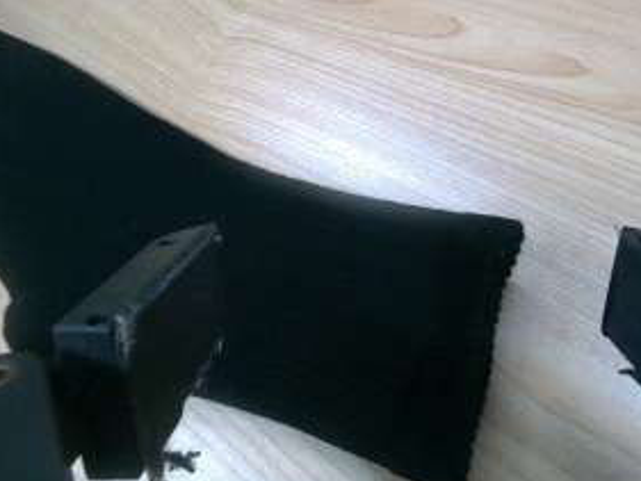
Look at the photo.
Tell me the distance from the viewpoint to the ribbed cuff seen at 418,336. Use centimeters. 13.5 cm
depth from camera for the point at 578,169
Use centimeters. 15.7 cm
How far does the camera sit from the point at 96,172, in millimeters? 197 mm
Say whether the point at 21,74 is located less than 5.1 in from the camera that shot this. No
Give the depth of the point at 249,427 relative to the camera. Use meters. 0.152 m
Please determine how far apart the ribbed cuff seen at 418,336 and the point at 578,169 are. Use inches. 3.2 in
